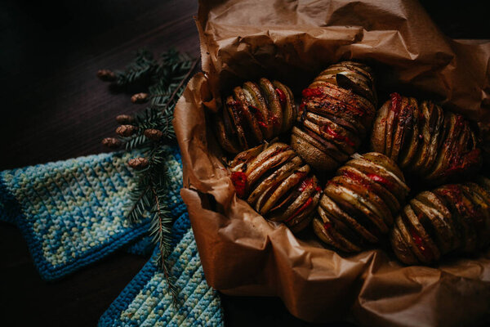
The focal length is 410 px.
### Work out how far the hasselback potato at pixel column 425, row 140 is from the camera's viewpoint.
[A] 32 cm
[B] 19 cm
[A]

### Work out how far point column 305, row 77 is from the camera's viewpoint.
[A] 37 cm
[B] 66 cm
[A]

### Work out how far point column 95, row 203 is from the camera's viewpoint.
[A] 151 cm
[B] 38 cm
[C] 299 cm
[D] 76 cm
[B]

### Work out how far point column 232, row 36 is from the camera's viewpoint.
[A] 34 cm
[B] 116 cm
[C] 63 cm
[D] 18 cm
[A]

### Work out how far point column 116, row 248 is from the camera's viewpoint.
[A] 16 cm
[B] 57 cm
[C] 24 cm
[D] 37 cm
[D]

